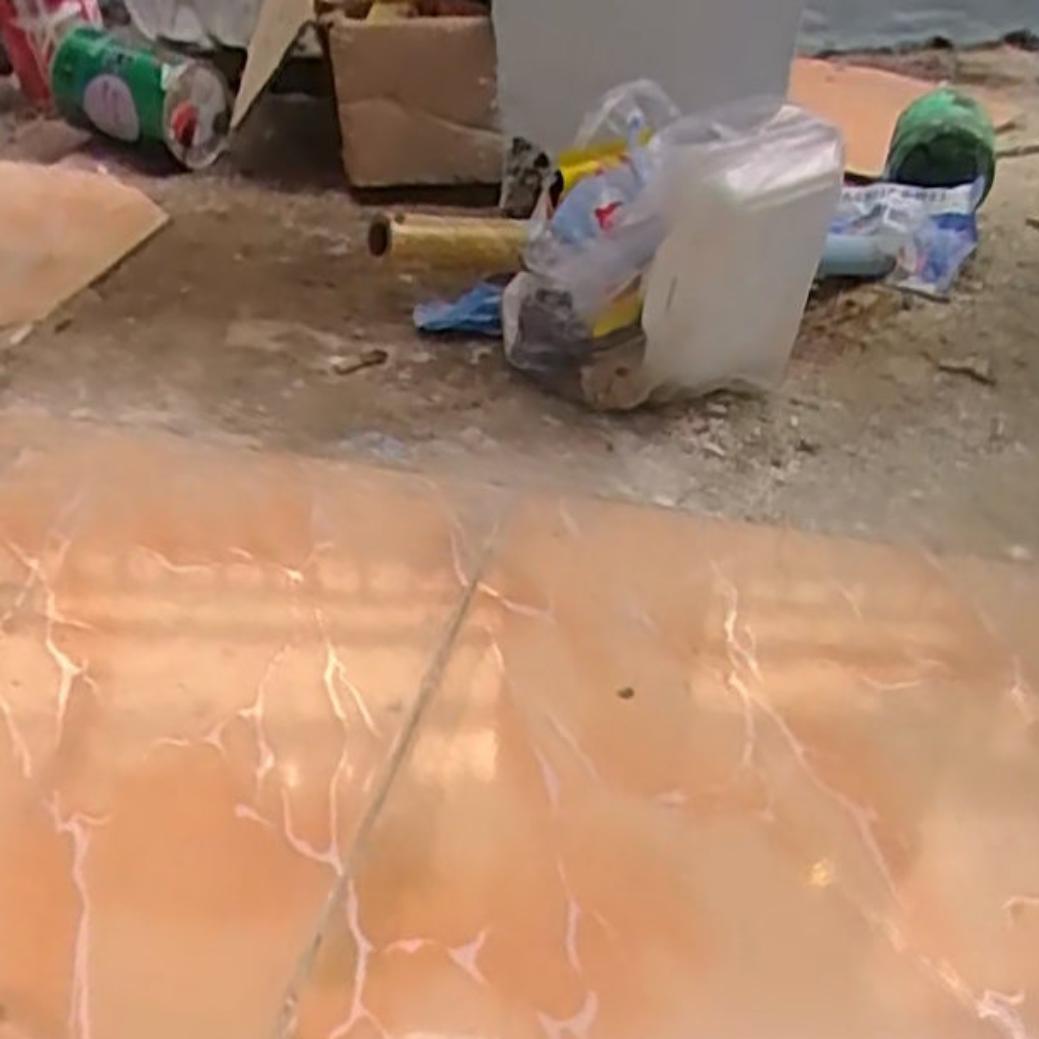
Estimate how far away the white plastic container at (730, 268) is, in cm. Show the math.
Edges: (781, 104), (695, 396)
Physical size ≈ 20.6 cm
Size in the image = sqrt((781 - 695)^2 + (396 - 104)^2) = 304 px
Focal length ≈ 1090 px
Depth = focal length * physical size / size in the image = 1090 * 20.6 / 304 = 73.9 cm
